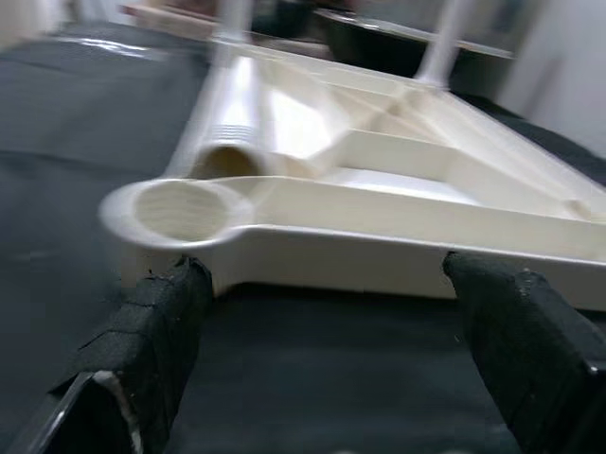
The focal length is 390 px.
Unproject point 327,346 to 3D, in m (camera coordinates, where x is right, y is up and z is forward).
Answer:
(0.008, -0.052, 0.164)

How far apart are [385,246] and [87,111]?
288 mm

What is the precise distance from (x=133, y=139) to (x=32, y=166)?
7.6cm

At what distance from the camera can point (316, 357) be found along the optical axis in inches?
6.21

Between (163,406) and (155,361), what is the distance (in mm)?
10

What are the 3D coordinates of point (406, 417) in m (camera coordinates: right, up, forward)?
(0.037, -0.071, 0.143)

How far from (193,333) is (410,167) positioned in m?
0.286

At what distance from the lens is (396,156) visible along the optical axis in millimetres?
335

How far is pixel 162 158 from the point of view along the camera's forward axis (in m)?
0.280

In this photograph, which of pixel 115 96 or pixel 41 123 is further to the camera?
pixel 115 96

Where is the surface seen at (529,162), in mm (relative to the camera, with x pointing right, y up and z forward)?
(199, 56, 347)

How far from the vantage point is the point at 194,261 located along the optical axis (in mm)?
97

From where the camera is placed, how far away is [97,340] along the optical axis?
0.212ft

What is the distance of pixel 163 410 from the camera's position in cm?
7.3

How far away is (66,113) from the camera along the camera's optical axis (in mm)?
310

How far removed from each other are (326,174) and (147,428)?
0.805 feet

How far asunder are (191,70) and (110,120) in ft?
0.667

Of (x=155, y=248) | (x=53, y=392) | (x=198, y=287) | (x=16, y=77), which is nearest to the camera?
(x=53, y=392)

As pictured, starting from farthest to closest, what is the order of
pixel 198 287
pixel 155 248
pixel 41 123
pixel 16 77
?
pixel 16 77, pixel 41 123, pixel 155 248, pixel 198 287

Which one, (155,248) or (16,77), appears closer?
(155,248)

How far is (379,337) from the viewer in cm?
17.3

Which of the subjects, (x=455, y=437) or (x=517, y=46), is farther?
(x=517, y=46)

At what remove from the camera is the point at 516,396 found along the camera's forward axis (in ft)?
0.242
